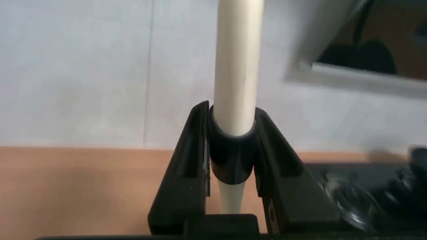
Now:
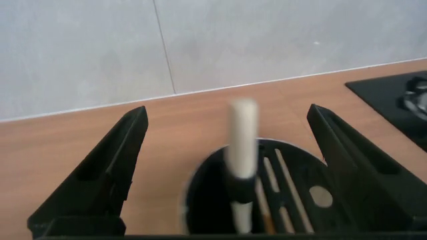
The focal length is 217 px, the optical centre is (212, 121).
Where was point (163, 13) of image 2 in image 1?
[154, 84]
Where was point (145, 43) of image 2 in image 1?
[131, 103]
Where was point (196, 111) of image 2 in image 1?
[163, 167]
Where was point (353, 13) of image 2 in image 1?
[296, 111]
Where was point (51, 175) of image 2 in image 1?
[9, 220]
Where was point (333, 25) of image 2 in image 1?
[281, 117]
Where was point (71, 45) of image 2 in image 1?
[61, 91]
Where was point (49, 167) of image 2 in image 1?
[6, 211]
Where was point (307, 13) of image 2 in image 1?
[265, 105]
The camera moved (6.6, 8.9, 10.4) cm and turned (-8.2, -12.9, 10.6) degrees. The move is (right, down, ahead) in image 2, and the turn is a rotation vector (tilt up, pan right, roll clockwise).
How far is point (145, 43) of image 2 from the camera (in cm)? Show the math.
Same point in image 1: (131, 103)
Lens distortion: small
Without the rotation = (131, 103) rotated by (8.2, 12.9, -10.6) degrees = (177, 84)
Parallax in y = 84 - 43 = 41 px
Pixels from centre = 84 - 121 = -37 px
Depth = (focal length * move down - pixels from centre * move ahead) / parallax = (217 * 8.9 - (-37) * 10.4) / 41 = (1931.3 - (-384.8)) / 41 = 2316.1 / 41 = 56.5 cm
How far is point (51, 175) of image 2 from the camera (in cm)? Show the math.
Same point in image 1: (9, 220)
Lens distortion: too large to triangulate
Estimated depth ≈ 45.0 cm
